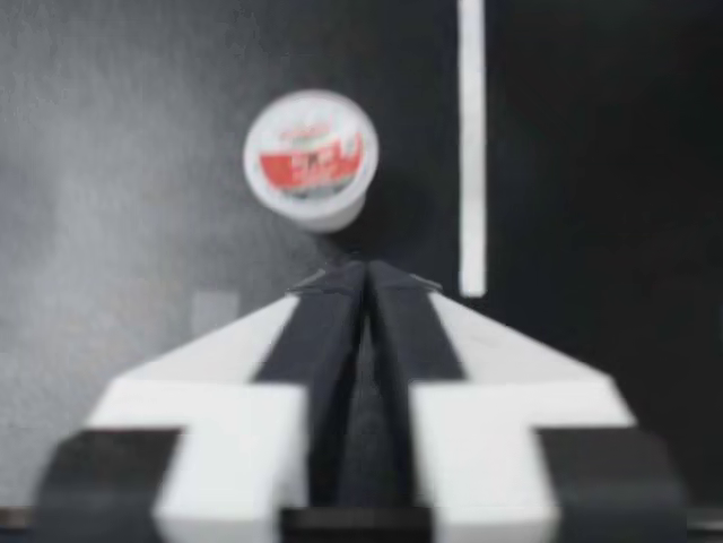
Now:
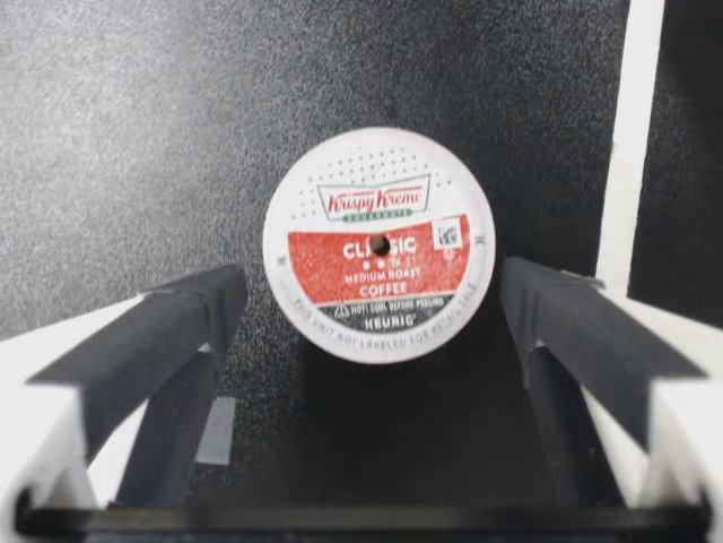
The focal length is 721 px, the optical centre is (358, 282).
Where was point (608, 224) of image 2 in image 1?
[460, 157]
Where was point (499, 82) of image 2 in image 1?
[385, 86]
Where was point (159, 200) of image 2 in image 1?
[186, 177]
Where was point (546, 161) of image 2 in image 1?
[418, 126]
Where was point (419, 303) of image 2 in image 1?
[336, 182]
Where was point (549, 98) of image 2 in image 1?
[415, 92]
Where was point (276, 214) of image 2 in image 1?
[252, 144]
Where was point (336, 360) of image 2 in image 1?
[301, 258]
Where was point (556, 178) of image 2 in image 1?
[425, 135]
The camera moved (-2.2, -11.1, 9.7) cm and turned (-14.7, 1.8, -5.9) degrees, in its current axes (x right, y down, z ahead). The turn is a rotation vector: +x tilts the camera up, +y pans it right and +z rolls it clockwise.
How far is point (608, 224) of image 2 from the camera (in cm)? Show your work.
Same point in image 1: (460, 157)
Lens distortion: small
Corrected for the turn = (460, 157) rotated by (14.7, -1.8, 5.9) degrees = (467, -34)
Disparity in y = -34 - 224 = -258 px
Pixels from centre = -34 - 282 = -316 px
Depth = (focal length * move down - pixels from centre * move ahead) / disparity = (721 * (-11.1) - (-316) * 9.7) / (-258) = (-8003.1 - (-3065.2)) / (-258) = -4937.9 / (-258) = 19.1 cm
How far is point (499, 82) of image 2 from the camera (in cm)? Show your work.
Same point in image 1: (385, 86)
Lens distortion: small
Corrected for the turn = (385, 86) rotated by (14.7, -1.8, 5.9) degrees = (397, -129)
Disparity in y = -129 - 82 = -211 px
Pixels from centre = -129 - 282 = -411 px
Depth = (focal length * move down - pixels from centre * move ahead) / disparity = (721 * (-11.1) - (-411) * 9.7) / (-211) = (-8003.1 - (-3986.7)) / (-211) = -4016.4 / (-211) = 19.0 cm
